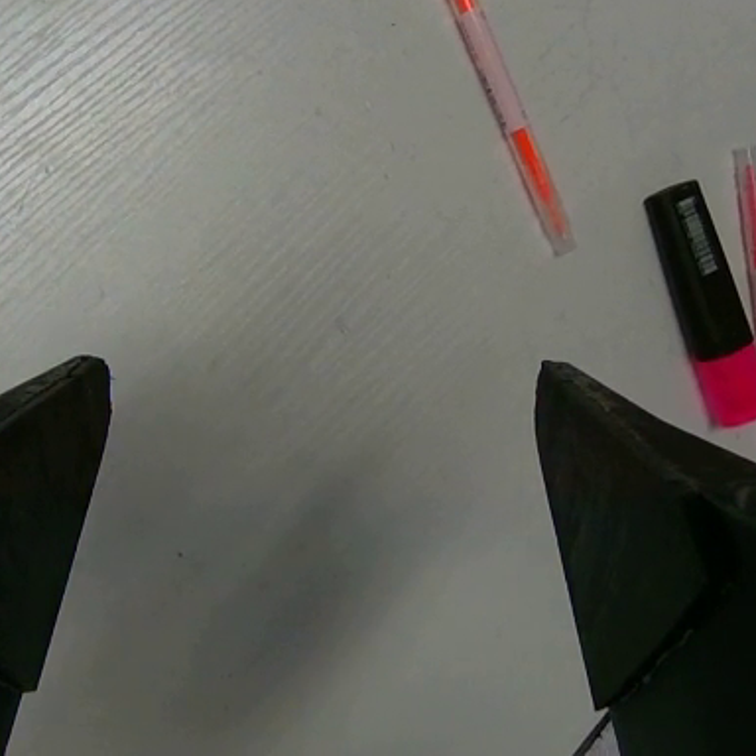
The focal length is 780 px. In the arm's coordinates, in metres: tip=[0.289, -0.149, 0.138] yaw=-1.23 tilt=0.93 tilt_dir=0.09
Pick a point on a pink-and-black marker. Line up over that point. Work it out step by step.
Pink-and-black marker: at (721, 343)
Going straight down, the gripper lands at: (218, 341)
Error right in the picture ~ 0.207 m
Error up in the picture ~ -0.003 m
Picture right, in the arm's axes = (cos(yaw), sin(yaw)) = (cos(-1.23), sin(-1.23)) = (0.334, -0.942)
Picture up, in the arm's axes = (-sin(yaw), cos(yaw)) = (0.942, 0.334)
Move = error right * picture right + error up * picture up = 0.207 * (0.334, -0.942) + (-0.003) * (0.942, 0.334) = (0.066, -0.196) m
Goal = tip + move = (0.289, -0.149) + (0.066, -0.196) = (0.355, -0.345) m
Length of the move = sqrt(0.066**2 + (-0.196)**2) = 0.207 m
Lined up to begin with (within 0.02 m)? 0.207 >= 0.02, so no
